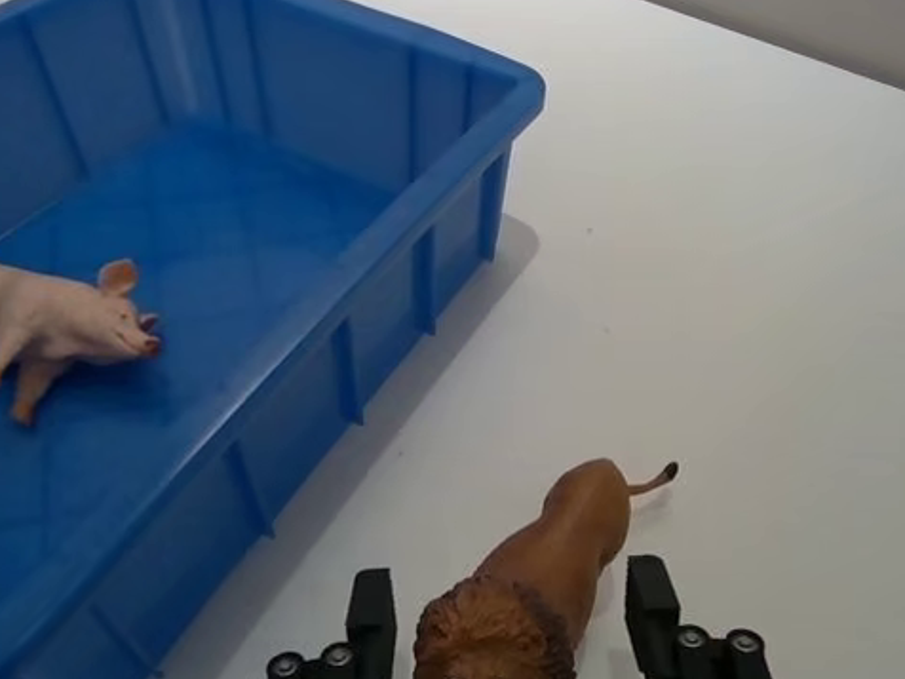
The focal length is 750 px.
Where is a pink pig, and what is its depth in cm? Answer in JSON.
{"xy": [0, 310], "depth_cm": 22.2}
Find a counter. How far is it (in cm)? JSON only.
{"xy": [837, 324], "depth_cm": 29.7}
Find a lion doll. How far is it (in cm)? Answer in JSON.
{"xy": [519, 615], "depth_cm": 14.4}
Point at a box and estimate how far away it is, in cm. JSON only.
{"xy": [512, 96], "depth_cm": 25.0}
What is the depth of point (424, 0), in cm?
43.4
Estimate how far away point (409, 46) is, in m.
0.269
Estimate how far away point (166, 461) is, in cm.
15.3
